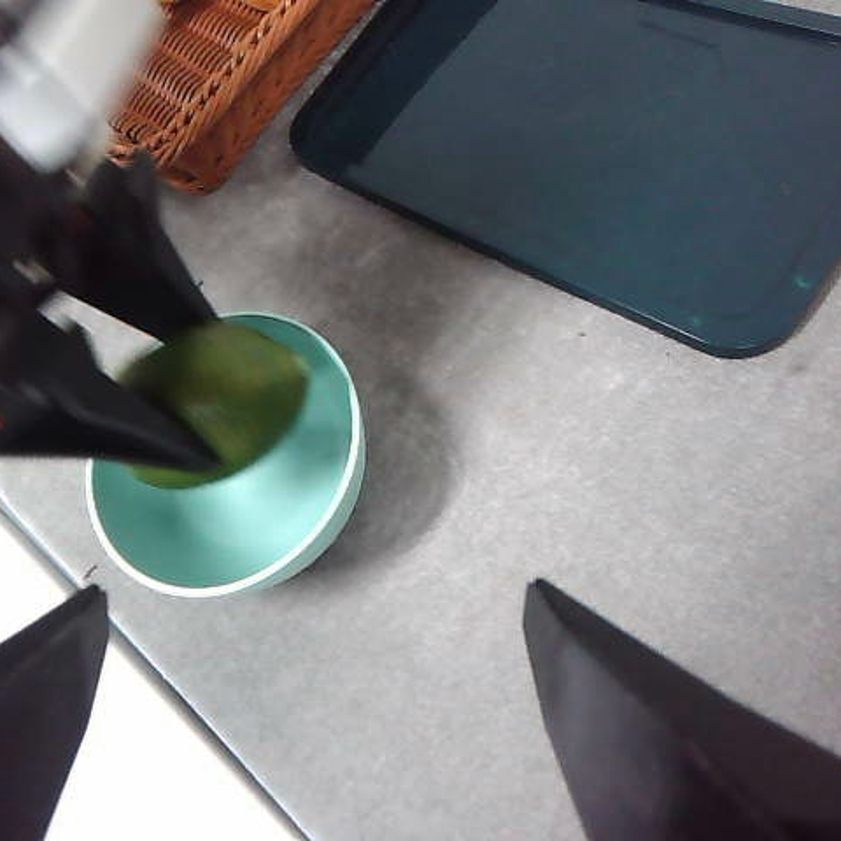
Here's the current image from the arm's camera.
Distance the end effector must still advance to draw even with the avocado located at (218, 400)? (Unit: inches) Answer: 5.9 in in the pointing direction.
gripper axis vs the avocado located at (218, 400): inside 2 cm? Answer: No.
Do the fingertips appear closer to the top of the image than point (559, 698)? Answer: Yes.
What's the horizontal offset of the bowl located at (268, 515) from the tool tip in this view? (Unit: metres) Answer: I'd say 0.021 m left.
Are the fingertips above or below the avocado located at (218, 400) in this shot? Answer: The fingertips appear below the avocado located at (218, 400) in the shot.
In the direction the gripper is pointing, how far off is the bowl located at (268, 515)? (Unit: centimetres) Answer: Roughly 20.6 cm.
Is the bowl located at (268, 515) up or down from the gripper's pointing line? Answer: Go down.
